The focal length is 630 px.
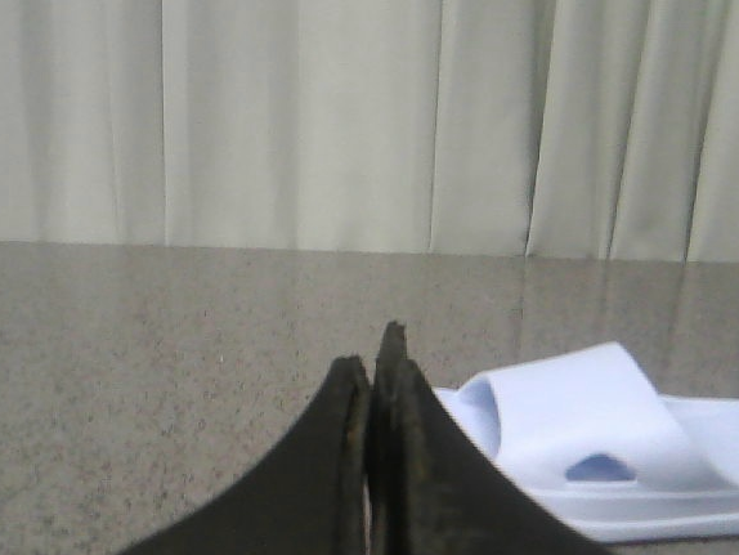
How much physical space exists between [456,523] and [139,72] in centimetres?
73.5

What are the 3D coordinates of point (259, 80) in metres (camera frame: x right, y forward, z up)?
(-0.124, 0.710, 0.222)

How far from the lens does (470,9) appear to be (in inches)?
27.05

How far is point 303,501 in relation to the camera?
7.1cm

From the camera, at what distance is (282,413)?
0.390 metres

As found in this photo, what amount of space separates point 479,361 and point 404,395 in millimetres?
378

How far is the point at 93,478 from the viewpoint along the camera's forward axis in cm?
32.5

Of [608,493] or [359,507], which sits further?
[608,493]

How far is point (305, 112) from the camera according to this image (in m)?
0.721

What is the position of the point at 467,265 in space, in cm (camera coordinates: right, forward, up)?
(11.4, 72.8, 1.3)

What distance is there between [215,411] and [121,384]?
78 mm

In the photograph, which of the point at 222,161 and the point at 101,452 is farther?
the point at 222,161

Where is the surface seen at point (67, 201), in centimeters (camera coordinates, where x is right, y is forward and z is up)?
(-35.6, 75.5, 9.0)

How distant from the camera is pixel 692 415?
35.4 centimetres

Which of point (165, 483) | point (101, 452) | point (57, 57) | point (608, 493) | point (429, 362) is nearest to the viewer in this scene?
point (608, 493)

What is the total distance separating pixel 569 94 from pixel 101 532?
0.626 metres

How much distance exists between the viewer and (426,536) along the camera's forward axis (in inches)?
2.68

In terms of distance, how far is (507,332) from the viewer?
1.737ft

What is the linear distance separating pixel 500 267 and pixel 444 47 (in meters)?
0.255

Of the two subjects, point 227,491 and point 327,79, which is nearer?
point 227,491

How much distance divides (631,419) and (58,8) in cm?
70.1

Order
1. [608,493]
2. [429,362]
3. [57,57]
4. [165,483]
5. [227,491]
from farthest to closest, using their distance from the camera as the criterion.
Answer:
[57,57]
[429,362]
[165,483]
[608,493]
[227,491]

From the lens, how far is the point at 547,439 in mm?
296
